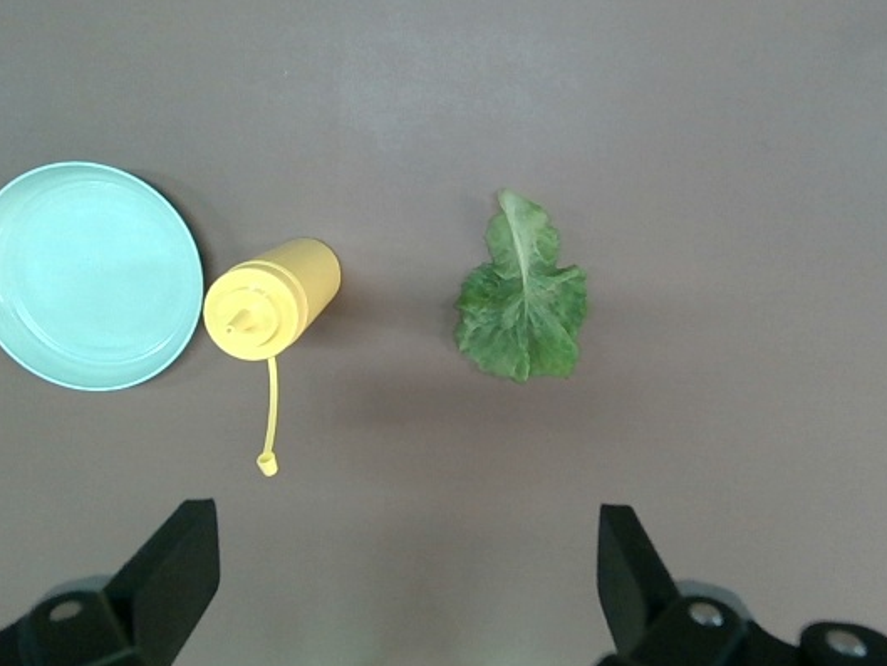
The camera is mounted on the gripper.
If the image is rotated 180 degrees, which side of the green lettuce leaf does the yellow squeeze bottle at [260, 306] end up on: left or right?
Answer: Right
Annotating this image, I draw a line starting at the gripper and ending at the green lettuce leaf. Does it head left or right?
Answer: Right
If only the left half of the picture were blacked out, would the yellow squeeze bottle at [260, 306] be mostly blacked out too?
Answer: Yes
